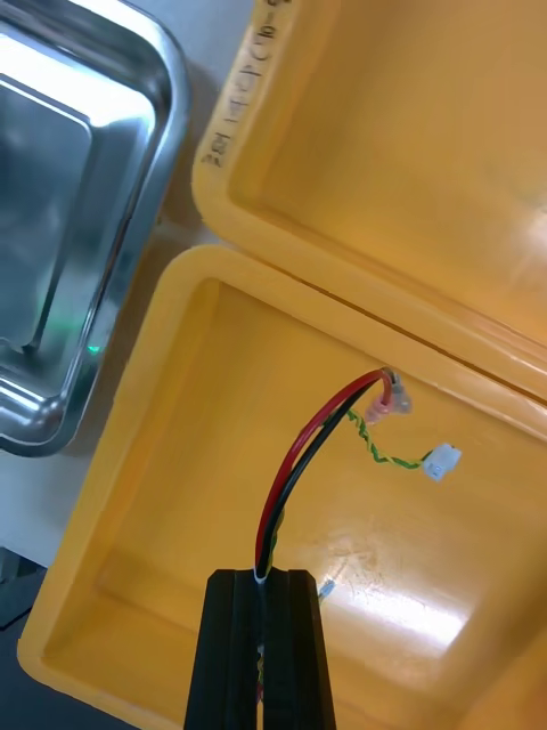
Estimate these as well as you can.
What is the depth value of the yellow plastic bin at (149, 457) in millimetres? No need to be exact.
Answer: 309mm from the camera.
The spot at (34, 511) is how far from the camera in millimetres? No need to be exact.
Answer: Somewhere near 336mm.
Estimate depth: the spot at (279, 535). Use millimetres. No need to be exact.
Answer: Maybe 314mm.
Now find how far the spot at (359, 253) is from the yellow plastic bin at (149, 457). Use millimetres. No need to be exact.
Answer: 191mm
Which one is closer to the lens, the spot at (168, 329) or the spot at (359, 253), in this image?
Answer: That would be the spot at (168, 329).
